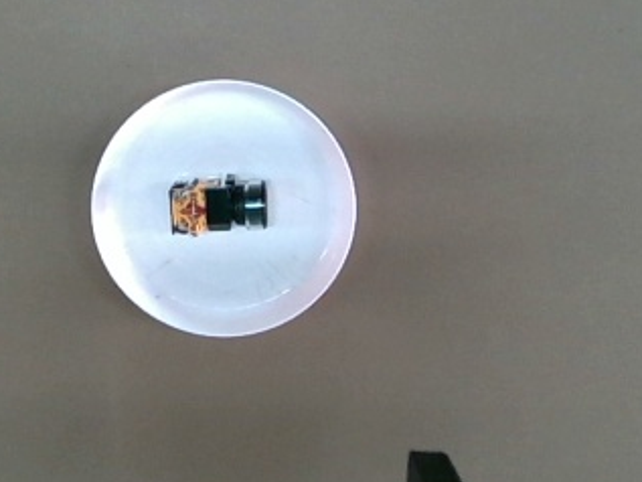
Query: What's the actual width across the plate at (237, 282)?
Result: 18.4 cm
Query: How far does the camera sit from the plate at (237, 282)?
Result: 57.0 cm
